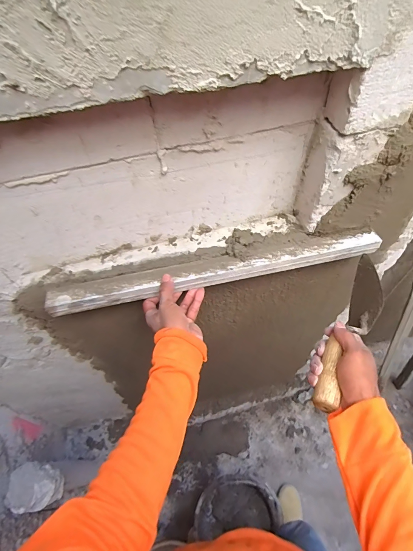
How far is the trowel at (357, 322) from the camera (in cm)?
47.4
